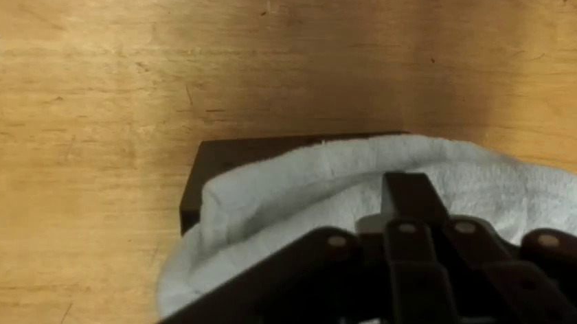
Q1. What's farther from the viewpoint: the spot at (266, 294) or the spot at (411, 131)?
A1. the spot at (411, 131)

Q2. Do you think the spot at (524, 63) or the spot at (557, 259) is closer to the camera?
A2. the spot at (557, 259)

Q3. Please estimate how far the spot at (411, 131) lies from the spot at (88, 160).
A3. around 20.7 cm

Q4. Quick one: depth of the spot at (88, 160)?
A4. around 31.7 cm

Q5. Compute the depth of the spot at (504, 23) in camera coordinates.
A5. around 32.4 cm

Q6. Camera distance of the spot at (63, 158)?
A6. around 31.6 cm

